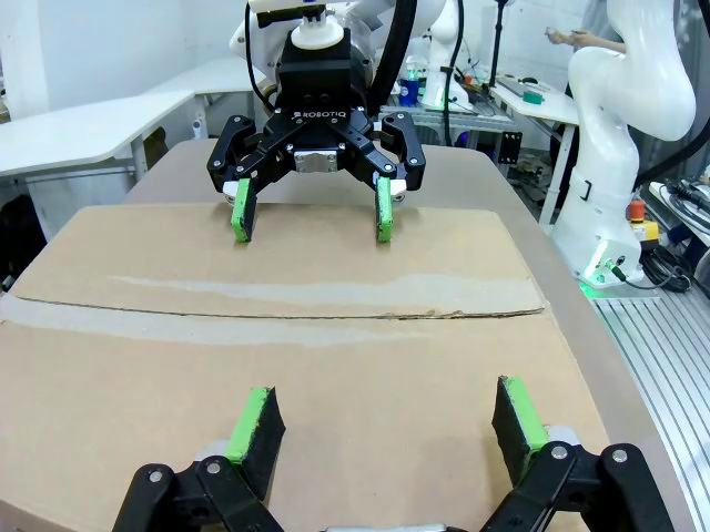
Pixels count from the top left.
Q: Which one is more distant from the lens: the spot at pixel <619, 223> or the spot at pixel <353, 492>?
A: the spot at pixel <619, 223>
Q: dist the spot at pixel <601, 402> to the spot at pixel <88, 479>?
A: 35.7 cm
Q: Is the spot at pixel <88, 479> nearer the camera than the spot at pixel <354, 317> is?
A: yes
Q: Need depth of the spot at pixel <601, 402> from the camera.
A: 28.5 cm
Q: For the spot at pixel <82, 513> and the spot at pixel <521, 449>, which is farther from the camera?
A: the spot at pixel <82, 513>
